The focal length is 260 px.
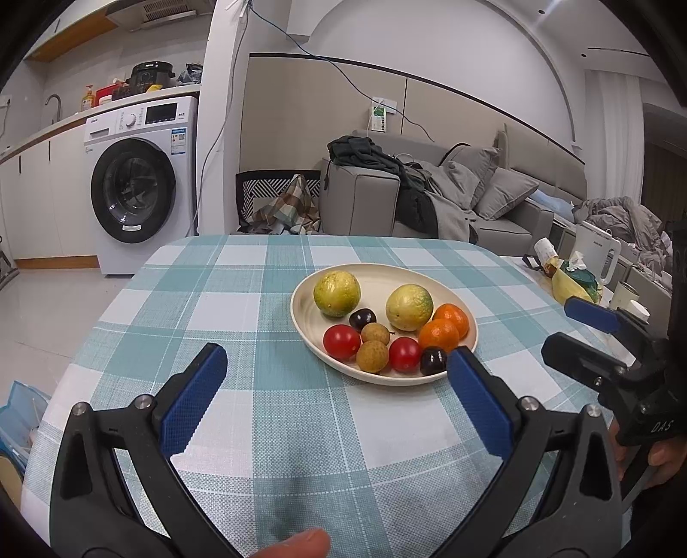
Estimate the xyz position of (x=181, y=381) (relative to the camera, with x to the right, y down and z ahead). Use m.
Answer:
(-0.055, 0.040, 0.076)

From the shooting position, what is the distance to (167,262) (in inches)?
14.04

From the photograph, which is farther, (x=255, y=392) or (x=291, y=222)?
(x=291, y=222)

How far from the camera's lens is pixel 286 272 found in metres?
0.369

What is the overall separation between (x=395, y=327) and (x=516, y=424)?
21.8 cm

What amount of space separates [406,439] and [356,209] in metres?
0.884

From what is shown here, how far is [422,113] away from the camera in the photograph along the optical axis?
1496 mm

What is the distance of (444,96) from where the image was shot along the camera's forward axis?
1452 millimetres

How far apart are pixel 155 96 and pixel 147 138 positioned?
205 mm

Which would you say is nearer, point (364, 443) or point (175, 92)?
point (364, 443)

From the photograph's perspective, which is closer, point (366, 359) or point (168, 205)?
point (366, 359)

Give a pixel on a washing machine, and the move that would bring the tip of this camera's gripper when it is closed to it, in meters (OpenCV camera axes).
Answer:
[138, 189], offset (-1.054, -0.461, 0.945)

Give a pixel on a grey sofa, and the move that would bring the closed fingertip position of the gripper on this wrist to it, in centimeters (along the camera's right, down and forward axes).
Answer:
(362,198), offset (10.1, -29.6, 82.0)

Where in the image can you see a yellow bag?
(571, 288)

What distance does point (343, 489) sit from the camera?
0.122 meters

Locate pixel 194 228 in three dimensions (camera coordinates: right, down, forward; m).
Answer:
(-0.646, -0.185, 1.086)

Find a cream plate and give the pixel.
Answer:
(436, 292)

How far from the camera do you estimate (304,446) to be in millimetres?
150

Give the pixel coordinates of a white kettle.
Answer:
(597, 253)

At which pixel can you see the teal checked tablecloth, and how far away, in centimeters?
(258, 301), 29.9 centimeters

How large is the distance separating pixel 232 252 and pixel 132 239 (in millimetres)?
899

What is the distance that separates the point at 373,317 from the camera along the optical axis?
0.258 meters

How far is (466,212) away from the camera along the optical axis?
1.168m
